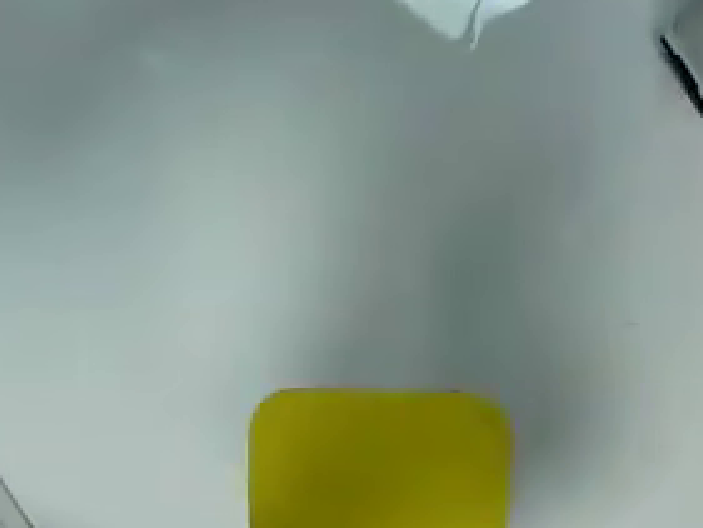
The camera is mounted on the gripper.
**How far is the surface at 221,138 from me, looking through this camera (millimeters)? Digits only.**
192

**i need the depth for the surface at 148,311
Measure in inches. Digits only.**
6.9

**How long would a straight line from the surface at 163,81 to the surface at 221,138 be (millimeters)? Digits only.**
43

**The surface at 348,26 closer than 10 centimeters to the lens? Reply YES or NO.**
NO.

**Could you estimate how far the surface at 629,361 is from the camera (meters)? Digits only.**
0.165

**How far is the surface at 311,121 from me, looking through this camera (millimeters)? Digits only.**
193

